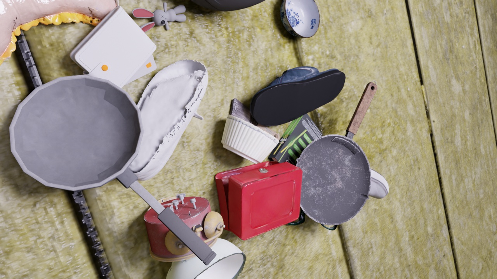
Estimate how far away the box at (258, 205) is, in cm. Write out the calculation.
Opposite edges: (217, 195), (300, 195)
True span across the line of sight ≈ 17.0 cm
Apparent span = 300 - 217 = 83 px
Focal length ≈ 360 px
Depth = focal length * true span / apparent span = 360 * 17.0 / 83 = 73.7 cm
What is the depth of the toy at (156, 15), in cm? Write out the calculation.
Opposite edges: (134, 17), (184, 6)
True span across the line of sight ≈ 9.3 cm
Apparent span = sqrt((184 - 134)^2 + (17 - 6)^2) = 51 px
Depth = focal length * true span / apparent span = 360 * 9.3 / 51 = 65.6 cm
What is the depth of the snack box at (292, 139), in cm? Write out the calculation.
Opposite edges: (309, 116), (268, 159)
True span across the line of sight ≈ 13.9 cm
Apparent span = sqrt((309 - 268)^2 + (159 - 116)^2) = 59 px
Depth = focal length * true span / apparent span = 360 * 13.9 / 59 = 84.8 cm
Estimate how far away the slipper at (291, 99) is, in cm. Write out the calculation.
Opposite edges: (252, 117), (341, 71)
True span across the line of sight ≈ 22.9 cm
Apparent span = sqrt((341 - 252)^2 + (117 - 71)^2) = 100 px
Depth = focal length * true span / apparent span = 360 * 22.9 / 100 = 82.4 cm
